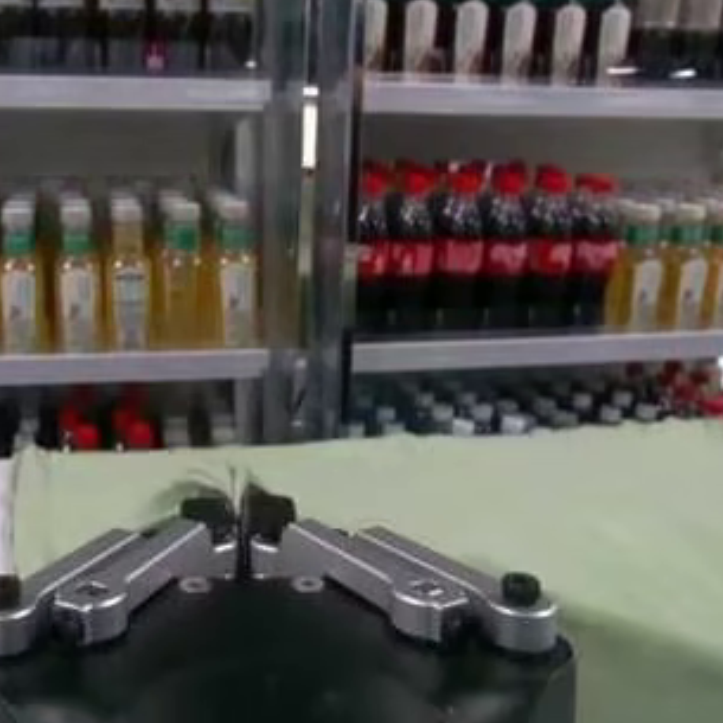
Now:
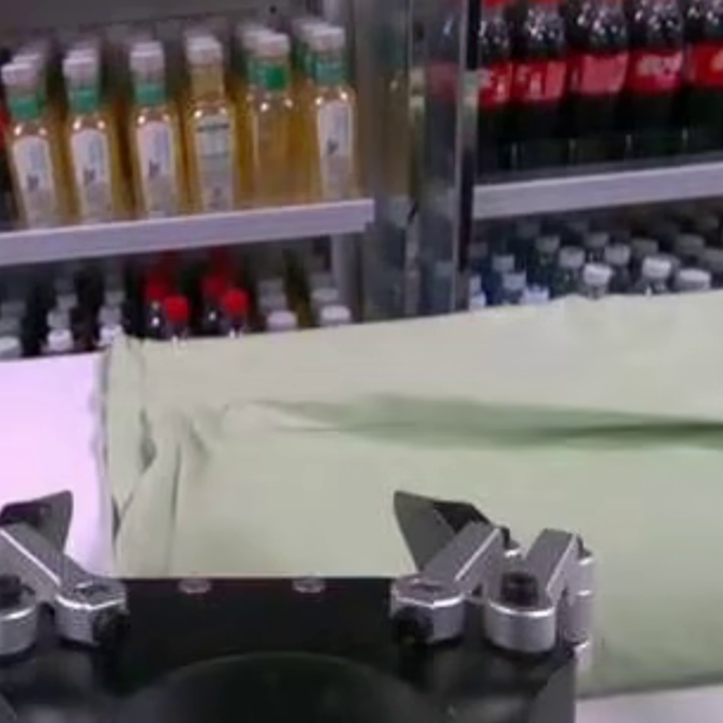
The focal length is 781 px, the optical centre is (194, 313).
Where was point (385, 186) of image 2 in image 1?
[280, 339]
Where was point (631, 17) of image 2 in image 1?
[486, 213]
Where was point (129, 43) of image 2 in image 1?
[61, 199]
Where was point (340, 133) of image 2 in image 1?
[240, 290]
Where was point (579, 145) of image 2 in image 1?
[445, 315]
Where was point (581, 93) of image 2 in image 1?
[446, 271]
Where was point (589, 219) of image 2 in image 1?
[461, 380]
